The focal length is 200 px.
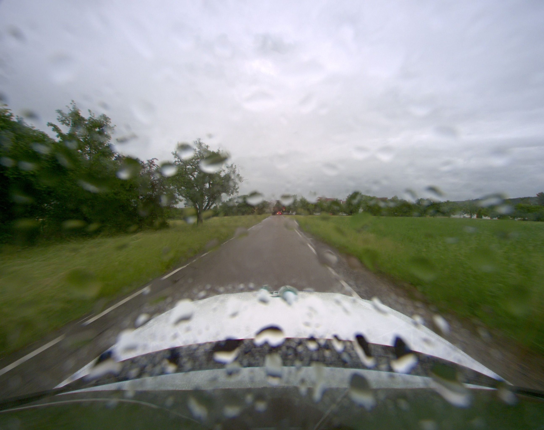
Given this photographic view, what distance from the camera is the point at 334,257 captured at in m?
7.01

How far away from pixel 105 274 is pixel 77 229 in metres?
13.1

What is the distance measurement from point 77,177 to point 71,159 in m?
3.33

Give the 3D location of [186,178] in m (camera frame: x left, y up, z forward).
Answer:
(7.35, 2.89, 16.72)

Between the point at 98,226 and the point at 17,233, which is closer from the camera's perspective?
the point at 17,233

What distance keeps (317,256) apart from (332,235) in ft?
11.5

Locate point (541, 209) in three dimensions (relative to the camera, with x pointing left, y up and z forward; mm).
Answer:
(-98957, 1420, 75745)

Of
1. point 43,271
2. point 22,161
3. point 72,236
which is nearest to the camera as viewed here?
point 43,271

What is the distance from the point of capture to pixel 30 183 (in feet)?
28.1

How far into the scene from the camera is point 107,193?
13504mm

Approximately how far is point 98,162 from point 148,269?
499 inches

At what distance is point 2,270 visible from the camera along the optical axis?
5.03 metres

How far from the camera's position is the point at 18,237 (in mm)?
9946

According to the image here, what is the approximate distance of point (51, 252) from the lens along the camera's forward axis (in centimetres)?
791

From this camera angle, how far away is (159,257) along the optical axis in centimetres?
601

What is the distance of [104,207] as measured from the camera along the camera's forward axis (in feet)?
43.5

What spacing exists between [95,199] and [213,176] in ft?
25.1

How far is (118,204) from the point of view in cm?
1446

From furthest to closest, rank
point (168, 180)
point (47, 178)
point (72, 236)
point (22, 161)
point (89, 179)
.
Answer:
point (168, 180) > point (89, 179) > point (72, 236) > point (47, 178) > point (22, 161)

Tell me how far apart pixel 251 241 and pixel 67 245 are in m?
8.28

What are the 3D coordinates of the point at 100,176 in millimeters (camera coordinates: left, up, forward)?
(12773, 2650, 14840)

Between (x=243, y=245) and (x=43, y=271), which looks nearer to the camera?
(x=43, y=271)

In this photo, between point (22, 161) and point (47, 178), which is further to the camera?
point (47, 178)
